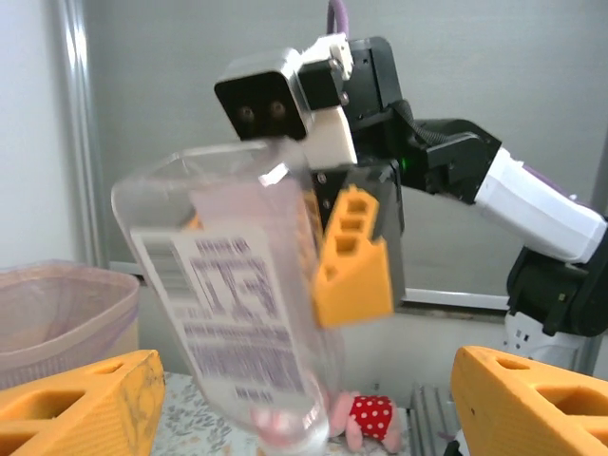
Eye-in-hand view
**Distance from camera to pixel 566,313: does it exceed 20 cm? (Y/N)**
Y.

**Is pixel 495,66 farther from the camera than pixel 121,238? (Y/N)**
N.

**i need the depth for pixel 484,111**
68.9 cm.

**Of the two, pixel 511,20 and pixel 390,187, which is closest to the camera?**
Pixel 390,187.

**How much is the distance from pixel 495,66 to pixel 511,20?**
7.7 cm.

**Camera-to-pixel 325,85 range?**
18.1 cm.

